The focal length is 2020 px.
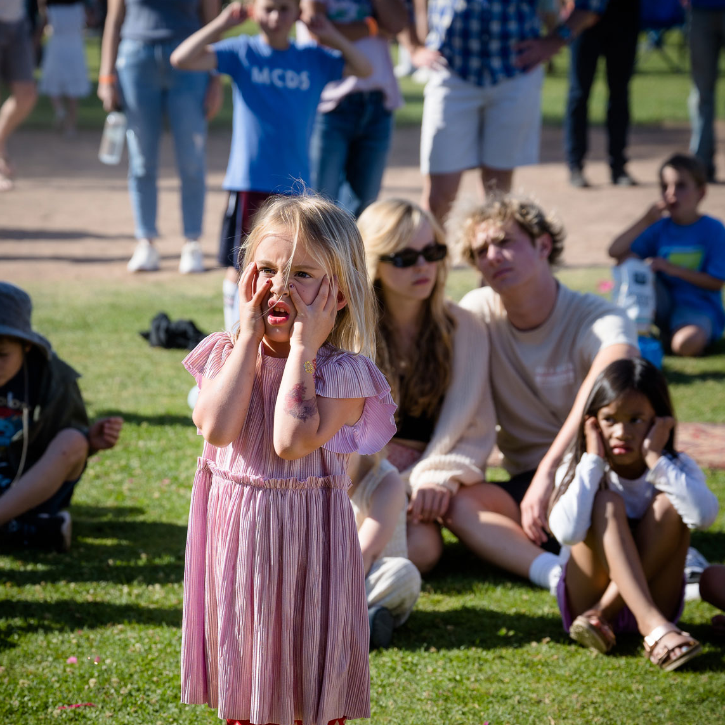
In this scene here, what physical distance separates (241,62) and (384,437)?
6949 mm

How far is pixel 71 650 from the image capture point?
581 cm

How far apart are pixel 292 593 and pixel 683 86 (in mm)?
37913

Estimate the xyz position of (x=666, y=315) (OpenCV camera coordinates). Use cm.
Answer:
(189, -29, 1257)

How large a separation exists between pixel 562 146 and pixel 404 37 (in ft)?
54.1

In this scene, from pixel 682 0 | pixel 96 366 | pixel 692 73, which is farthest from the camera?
pixel 682 0

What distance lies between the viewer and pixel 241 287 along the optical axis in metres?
4.03

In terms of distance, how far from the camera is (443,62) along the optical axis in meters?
11.7

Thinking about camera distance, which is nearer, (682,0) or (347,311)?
(347,311)

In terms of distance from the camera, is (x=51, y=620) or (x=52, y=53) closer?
(x=51, y=620)

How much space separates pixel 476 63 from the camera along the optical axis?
11556mm

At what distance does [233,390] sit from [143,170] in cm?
1099

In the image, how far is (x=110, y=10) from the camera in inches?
590

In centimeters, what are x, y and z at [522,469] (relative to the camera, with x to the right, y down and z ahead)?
(62, 41, 784)

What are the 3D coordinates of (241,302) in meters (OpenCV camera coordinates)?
(-0.24, -0.12, 4.02)

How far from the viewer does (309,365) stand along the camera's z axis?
155 inches

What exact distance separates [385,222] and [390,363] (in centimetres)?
51

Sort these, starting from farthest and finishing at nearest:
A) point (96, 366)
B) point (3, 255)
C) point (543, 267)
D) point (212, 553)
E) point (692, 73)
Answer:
point (692, 73), point (3, 255), point (96, 366), point (543, 267), point (212, 553)

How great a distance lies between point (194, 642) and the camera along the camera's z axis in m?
4.12

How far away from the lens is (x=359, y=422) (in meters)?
4.22

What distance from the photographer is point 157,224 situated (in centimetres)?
1911

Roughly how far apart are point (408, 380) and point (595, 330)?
0.71 m
